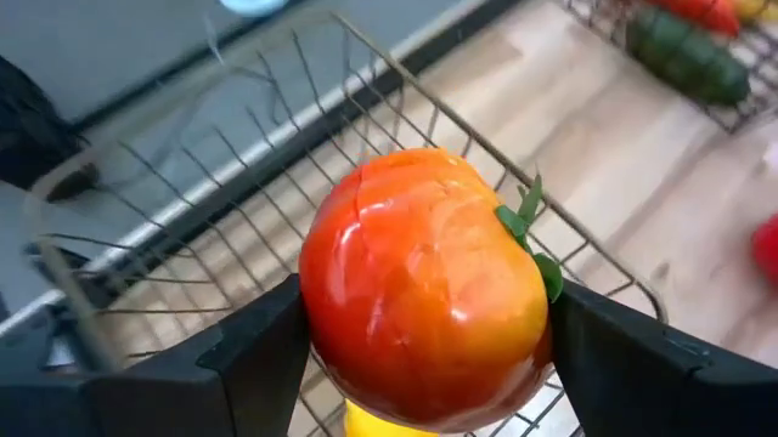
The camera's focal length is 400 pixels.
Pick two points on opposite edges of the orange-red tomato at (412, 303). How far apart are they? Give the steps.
Real size ≈ 5.4 cm
Edge pixels: (318, 359), (516, 242)
Size in pixels = √((516 − 318)² + (359 − 242)²) = 230 px
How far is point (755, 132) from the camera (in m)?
0.363
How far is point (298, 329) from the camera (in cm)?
9.0
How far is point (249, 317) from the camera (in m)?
0.078
